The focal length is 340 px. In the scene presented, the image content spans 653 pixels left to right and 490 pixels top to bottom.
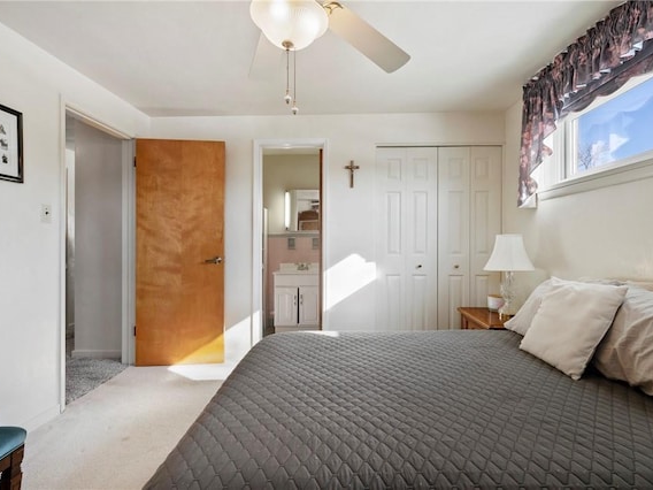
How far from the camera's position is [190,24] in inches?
74.0

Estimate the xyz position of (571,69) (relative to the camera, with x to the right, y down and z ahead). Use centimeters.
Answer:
(150, -107, 203)

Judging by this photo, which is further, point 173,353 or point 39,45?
point 173,353

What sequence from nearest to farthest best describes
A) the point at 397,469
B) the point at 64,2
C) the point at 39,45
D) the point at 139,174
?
the point at 397,469
the point at 64,2
the point at 39,45
the point at 139,174

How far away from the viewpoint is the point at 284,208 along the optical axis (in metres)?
4.60

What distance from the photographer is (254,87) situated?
105 inches

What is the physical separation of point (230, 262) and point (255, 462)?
2.66 m

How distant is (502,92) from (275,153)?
2787 millimetres

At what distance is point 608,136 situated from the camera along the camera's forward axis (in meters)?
1.95

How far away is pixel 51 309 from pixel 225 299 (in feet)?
4.43

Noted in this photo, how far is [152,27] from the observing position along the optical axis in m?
1.90

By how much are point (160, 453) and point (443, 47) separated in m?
2.88

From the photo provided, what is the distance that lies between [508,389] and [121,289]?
3449 mm

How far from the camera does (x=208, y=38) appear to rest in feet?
6.56

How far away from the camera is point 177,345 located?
3152 millimetres

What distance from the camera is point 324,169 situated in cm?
324

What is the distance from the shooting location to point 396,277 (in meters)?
3.29

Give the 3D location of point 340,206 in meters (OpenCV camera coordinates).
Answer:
(0.14, -0.37, 3.25)

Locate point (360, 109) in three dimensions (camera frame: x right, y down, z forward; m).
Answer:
(0.32, -1.25, 3.11)

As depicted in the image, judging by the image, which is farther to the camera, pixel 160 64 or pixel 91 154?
pixel 91 154

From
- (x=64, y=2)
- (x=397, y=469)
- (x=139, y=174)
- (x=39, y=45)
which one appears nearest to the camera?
(x=397, y=469)

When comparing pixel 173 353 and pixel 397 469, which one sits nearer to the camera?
pixel 397 469

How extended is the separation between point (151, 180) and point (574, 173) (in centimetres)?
341
